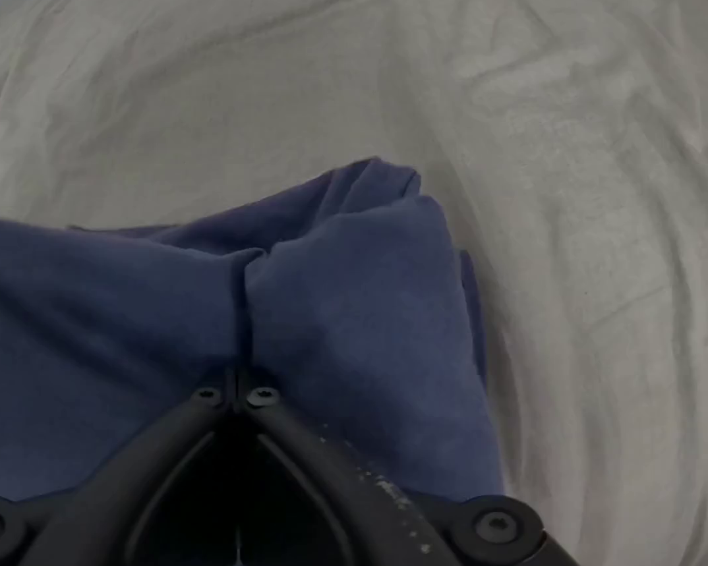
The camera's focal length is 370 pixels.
depth from camera for the spot at x=127, y=37
Answer:
Around 23.0 cm
Identify whichever of the spot at x=470, y=130 and the spot at x=98, y=87 lies farther from the camera.
Answer:
The spot at x=98, y=87
Tell me which of the spot at x=152, y=143 and the spot at x=143, y=36 is more distant from the lens.
Answer:
The spot at x=143, y=36
How far would I have to move to get from the spot at x=98, y=87 to the spot at x=258, y=395 in a straight line?
Answer:
Around 26.0 cm
Let me know the depth of the spot at x=258, y=395.
Answer:
Around 9.0 cm
Depth reading at the spot at x=486, y=41?
Answer:
Around 20.4 cm
